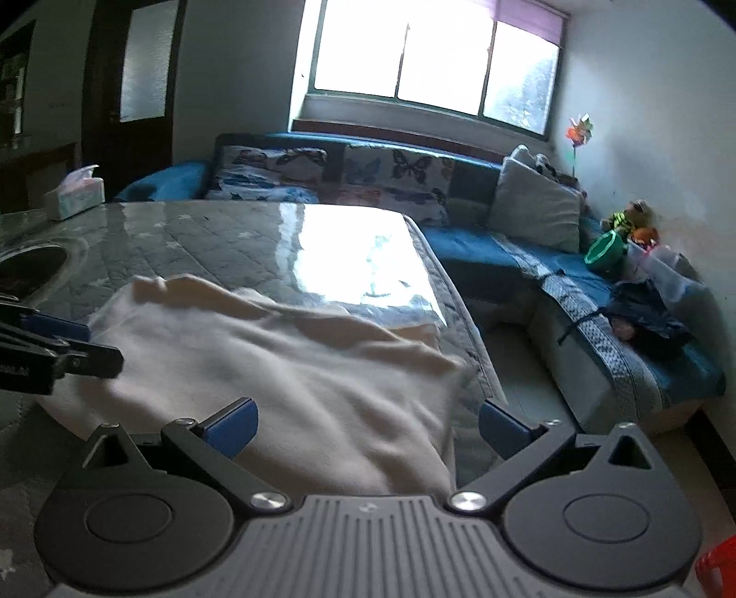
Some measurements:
How far is the blue sofa at x=529, y=247 from where the picture was taken? (in m) Maybe 1.70m.
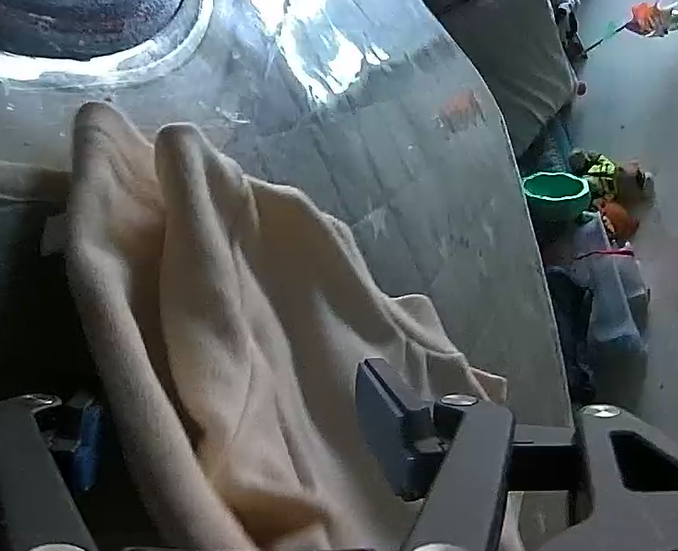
How far is the surface at x=346, y=147 from where the picture was taken? (in m) Maybe 0.35m.
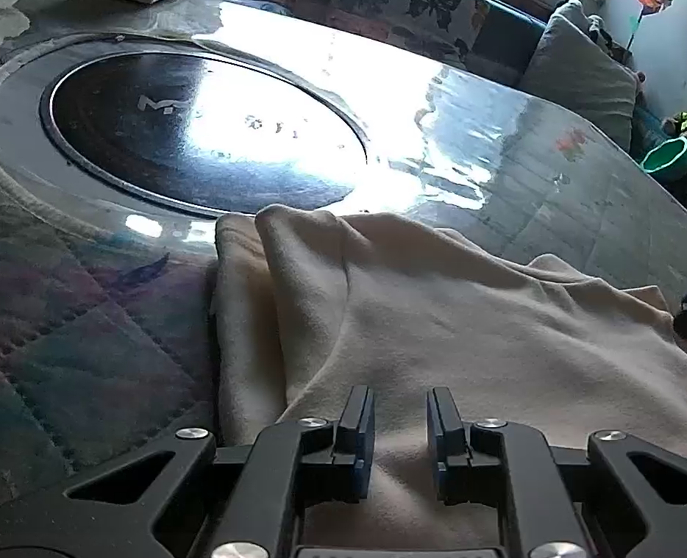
How far is the green bowl at x=669, y=158 from where the picture was taken? (in m) Maybe 1.95m.
